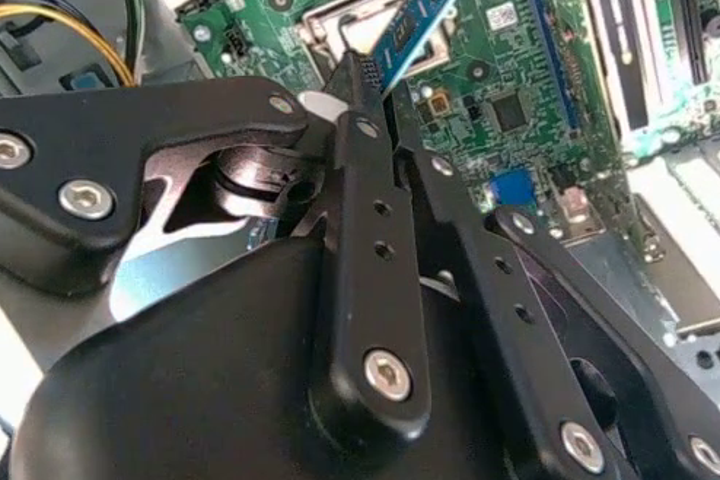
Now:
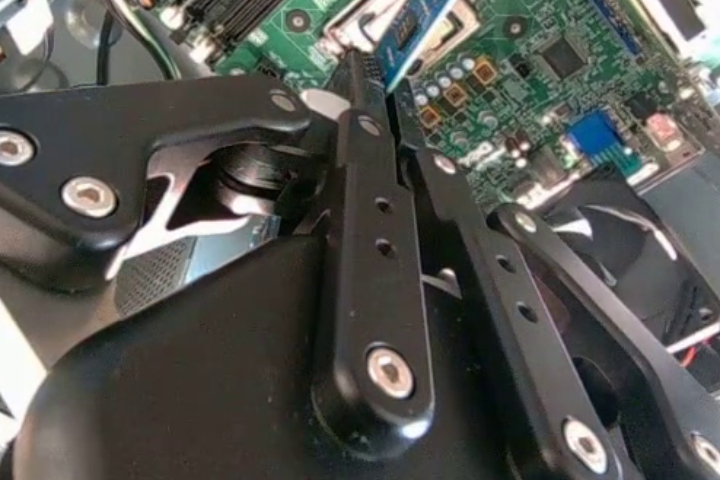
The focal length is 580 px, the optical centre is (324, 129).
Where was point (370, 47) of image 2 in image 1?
[342, 47]
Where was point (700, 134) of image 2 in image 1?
[605, 216]
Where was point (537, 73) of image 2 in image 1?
[482, 119]
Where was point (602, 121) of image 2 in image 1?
[524, 180]
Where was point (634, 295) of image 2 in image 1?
hidden
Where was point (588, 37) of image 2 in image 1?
[537, 100]
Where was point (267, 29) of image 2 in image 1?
out of view
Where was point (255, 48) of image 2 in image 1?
[229, 13]
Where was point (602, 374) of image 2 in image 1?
on the gripper
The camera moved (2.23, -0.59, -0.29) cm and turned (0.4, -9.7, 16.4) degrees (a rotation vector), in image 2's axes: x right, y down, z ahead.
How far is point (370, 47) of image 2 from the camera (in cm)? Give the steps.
Match in image 1: (342, 47)
Lens distortion: small
Without the rotation = (342, 47) rotated by (-0.4, 9.7, -16.4) degrees = (416, 34)
Parallax in x = 416 − 370 = 46 px
Pixels from centre = 416 − 324 = 92 px
Depth = (focal length × move right − pixels from centre × move ahead) / parallax = (580 × 2.23 − 92 × (-0.29)) / 46 = (1293.4 − (-26.68)) / 46 = 1320.08 / 46 = 28.7 cm
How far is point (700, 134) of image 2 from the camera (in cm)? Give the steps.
Match in image 1: (605, 216)
Lens distortion: small
Without the rotation = (605, 216) rotated by (-0.4, 9.7, -16.4) degrees = (753, 123)
Parallax in x = 753 − 700 = 53 px
Pixels from centre = 753 − 324 = 429 px
Depth = (focal length × move right − pixels from centre × move ahead) / parallax = (580 × 2.23 − 429 × (-0.29)) / 53 = (1293.4 − (-124.41)) / 53 = 1417.81 / 53 = 26.8 cm
